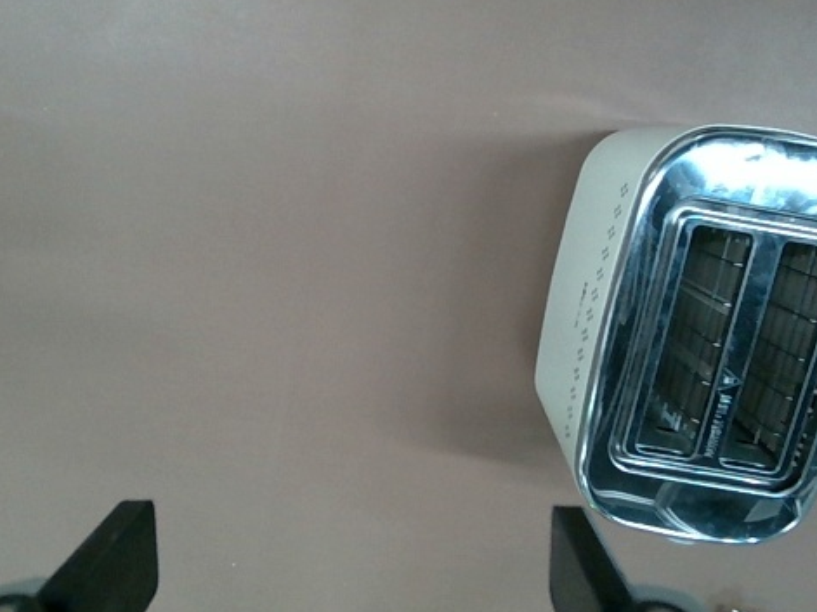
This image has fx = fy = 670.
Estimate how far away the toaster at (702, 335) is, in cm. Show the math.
True size ≈ 24.4 cm
Edges: (647, 530), (762, 128)
Apparent size = √((762 - 647)² + (530 - 128)²) = 418 px
Distance = focal length · true size / apparent size = 670 · 24.4 / 418 = 39.1 cm
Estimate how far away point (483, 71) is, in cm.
53.0
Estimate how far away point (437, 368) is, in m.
0.579
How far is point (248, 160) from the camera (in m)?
0.548
